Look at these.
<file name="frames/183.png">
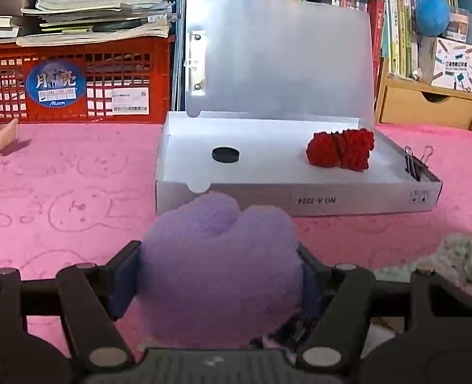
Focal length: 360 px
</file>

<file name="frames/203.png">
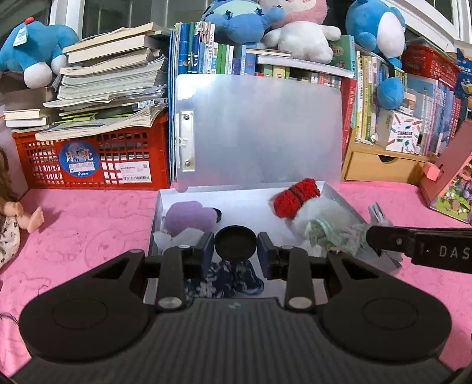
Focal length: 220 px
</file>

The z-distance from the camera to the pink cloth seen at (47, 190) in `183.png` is 34.0 centimetres.
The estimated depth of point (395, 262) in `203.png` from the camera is 21.9 centimetres.
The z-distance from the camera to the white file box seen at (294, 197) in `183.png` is 32.8 centimetres.
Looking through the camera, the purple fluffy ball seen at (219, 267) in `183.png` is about 12.5 centimetres away.
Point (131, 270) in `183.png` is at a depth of 12.3 centimetres.
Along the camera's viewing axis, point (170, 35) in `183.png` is 49.6 centimetres out.
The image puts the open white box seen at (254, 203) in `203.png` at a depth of 35.9 centimetres.
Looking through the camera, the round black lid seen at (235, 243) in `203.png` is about 16.3 centimetres away.
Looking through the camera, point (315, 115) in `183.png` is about 55.8 centimetres away.
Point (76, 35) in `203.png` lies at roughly 32.1 centimetres from the camera.
